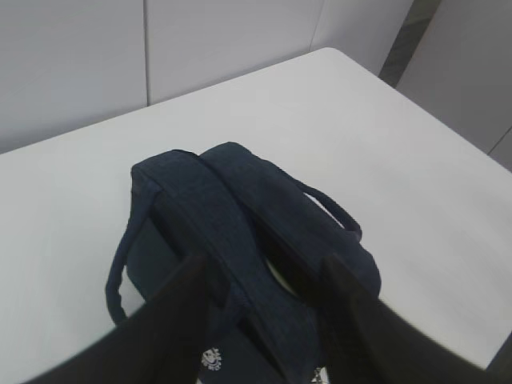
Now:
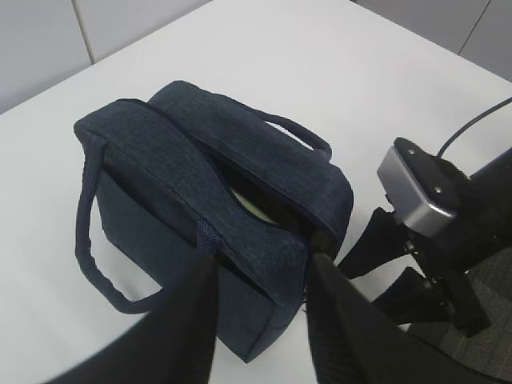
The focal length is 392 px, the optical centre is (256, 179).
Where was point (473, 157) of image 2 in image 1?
[496, 263]
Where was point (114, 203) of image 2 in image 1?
[148, 244]
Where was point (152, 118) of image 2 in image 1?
[205, 174]
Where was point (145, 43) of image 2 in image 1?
[199, 95]
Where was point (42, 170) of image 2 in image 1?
[83, 195]
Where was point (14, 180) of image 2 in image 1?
[54, 200]
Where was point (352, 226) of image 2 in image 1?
hidden
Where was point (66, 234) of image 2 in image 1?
[91, 262]
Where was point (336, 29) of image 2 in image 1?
[377, 113]
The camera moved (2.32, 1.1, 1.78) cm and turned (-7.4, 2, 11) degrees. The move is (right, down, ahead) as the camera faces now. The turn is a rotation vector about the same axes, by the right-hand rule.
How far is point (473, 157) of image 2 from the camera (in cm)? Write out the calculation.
In image 1: (496, 263)
Lens distortion: small
With the camera's turn undone = (496, 263) rotated by (7.4, -2, -11) degrees = (481, 166)
Shift in y = 166 - 157 = 9 px, too small to triangulate
Depth ≈ 55.3 cm
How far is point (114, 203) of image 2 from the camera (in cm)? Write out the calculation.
In image 1: (148, 244)
Lens distortion: small
With the camera's turn undone = (148, 244) rotated by (7.4, -2, -11) degrees = (145, 214)
Shift in x = 145 - 114 = 31 px
Pixels from centre = 145 - 256 = -111 px
Depth = (focal length * move right - pixels from centre * move ahead) / shift = (392 * 2.32 - (-111) * 1.78) / 31 = (909.44 - (-197.58)) / 31 = 1107.02 / 31 = 35.7 cm
